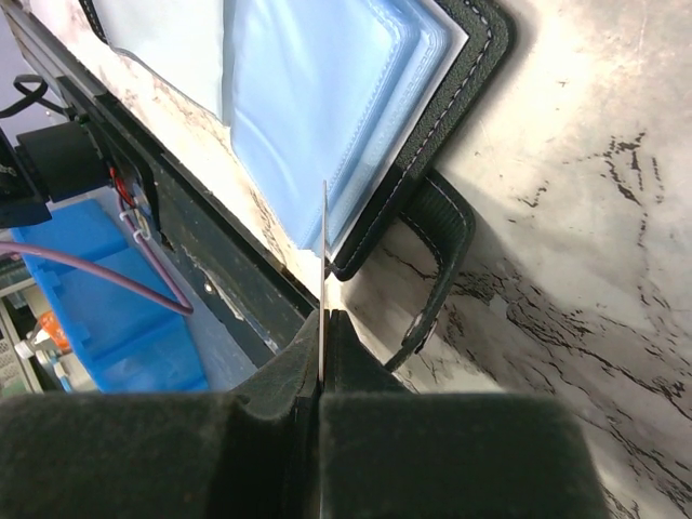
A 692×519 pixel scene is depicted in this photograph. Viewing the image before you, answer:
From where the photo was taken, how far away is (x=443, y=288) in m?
0.12

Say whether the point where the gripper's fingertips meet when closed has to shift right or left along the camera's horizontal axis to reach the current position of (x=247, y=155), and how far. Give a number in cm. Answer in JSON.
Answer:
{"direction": "left", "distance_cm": 3.2}

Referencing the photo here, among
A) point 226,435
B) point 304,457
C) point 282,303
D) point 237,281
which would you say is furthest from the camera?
point 237,281

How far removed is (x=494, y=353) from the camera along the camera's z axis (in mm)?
127

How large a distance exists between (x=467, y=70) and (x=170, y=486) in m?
0.09

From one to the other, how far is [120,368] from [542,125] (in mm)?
507

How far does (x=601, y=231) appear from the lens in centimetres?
8.6

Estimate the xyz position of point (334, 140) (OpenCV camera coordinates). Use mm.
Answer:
(-4, -32, 110)

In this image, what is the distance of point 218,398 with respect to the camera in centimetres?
3.5

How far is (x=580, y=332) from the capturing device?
0.10 m

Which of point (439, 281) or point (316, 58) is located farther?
point (439, 281)

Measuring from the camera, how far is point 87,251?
532 millimetres

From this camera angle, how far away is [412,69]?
89mm

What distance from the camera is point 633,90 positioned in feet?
0.23

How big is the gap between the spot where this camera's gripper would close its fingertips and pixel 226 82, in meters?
0.09

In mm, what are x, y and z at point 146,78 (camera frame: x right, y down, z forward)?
(-120, -108, 249)

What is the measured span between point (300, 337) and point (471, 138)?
65mm

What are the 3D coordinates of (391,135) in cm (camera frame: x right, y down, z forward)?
(1.0, -2.9, 9.8)

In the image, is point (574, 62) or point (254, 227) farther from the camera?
point (254, 227)

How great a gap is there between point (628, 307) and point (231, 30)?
0.13m

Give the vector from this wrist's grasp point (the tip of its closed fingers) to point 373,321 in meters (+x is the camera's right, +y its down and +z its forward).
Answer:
(0.016, 0.005, 0.025)

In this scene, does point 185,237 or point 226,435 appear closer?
point 226,435

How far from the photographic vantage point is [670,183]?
0.240 ft

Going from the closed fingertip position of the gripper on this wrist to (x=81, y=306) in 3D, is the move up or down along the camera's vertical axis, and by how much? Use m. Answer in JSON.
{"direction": "down", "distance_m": 0.030}

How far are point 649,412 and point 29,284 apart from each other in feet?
9.34

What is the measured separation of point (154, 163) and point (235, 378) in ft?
0.77

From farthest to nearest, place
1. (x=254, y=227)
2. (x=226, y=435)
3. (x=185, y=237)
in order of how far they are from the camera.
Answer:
(x=185, y=237) > (x=254, y=227) > (x=226, y=435)
